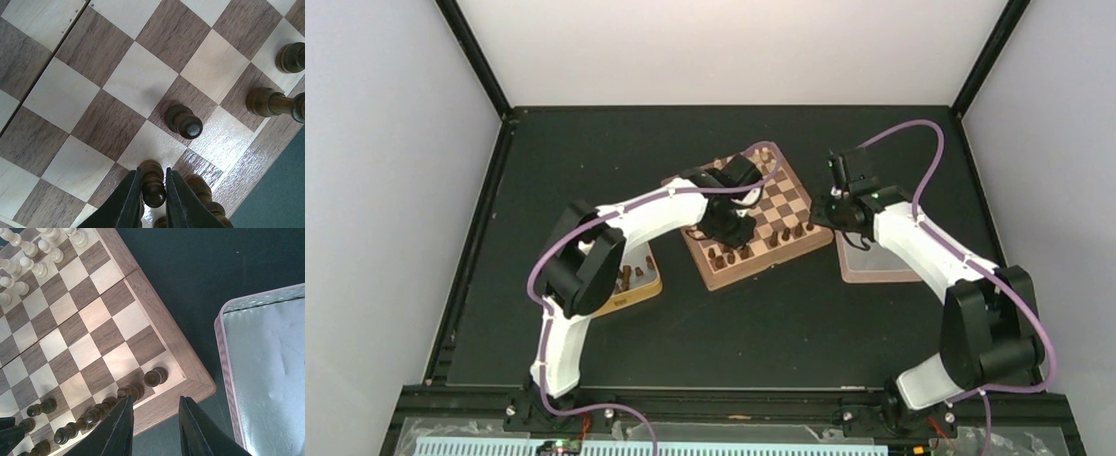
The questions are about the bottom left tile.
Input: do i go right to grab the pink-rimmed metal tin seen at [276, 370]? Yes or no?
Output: yes
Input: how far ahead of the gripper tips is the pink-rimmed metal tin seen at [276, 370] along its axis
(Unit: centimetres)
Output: 7.5
